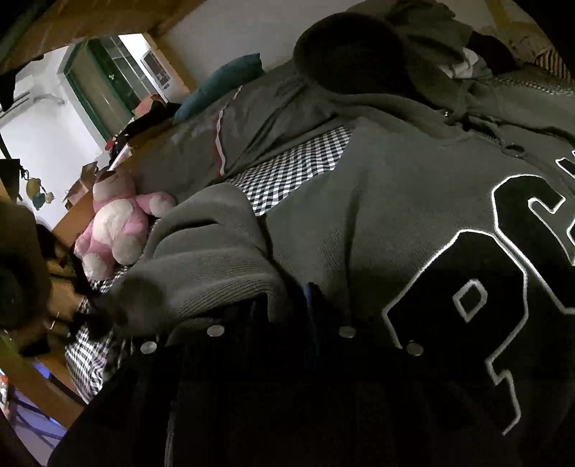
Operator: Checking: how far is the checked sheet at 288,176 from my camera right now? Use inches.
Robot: 11.3 in
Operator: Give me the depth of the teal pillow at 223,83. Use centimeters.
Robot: 62.9 cm
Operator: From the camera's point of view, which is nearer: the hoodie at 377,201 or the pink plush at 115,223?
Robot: the hoodie
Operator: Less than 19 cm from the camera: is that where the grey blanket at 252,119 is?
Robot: no
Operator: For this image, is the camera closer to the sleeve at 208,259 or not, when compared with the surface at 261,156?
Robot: yes
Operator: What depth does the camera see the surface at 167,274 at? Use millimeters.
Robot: 130 mm
